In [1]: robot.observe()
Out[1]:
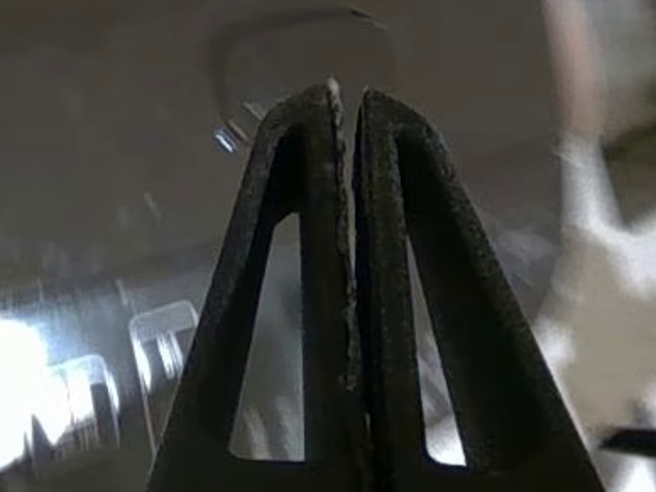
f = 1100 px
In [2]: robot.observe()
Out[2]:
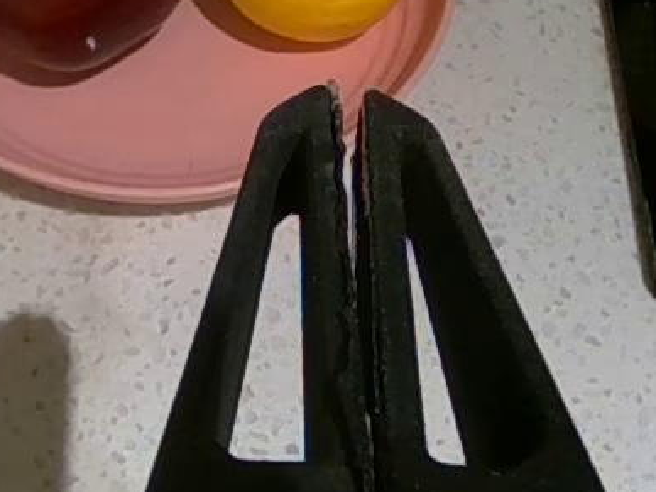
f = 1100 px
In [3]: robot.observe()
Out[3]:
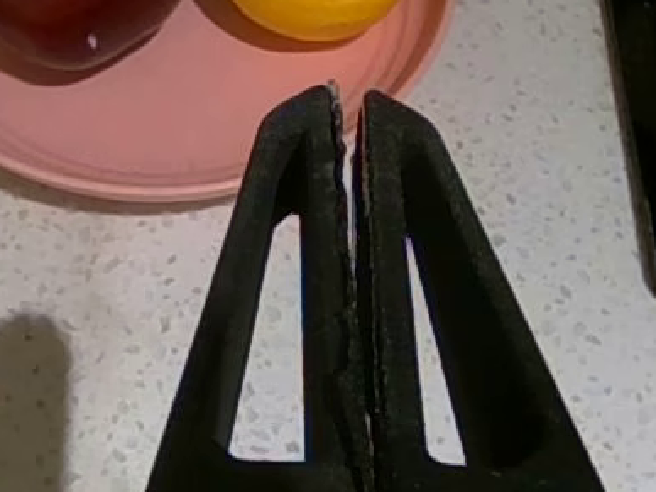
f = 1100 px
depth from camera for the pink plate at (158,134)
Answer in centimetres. 35.3 cm
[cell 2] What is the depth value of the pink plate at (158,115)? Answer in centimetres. 35.6 cm
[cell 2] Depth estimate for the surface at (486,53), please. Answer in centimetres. 38.2 cm
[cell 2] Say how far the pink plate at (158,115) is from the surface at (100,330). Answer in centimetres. 7.6 cm
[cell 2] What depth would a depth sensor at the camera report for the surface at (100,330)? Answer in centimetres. 32.4 cm
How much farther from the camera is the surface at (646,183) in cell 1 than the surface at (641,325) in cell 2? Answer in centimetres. 45.7 cm
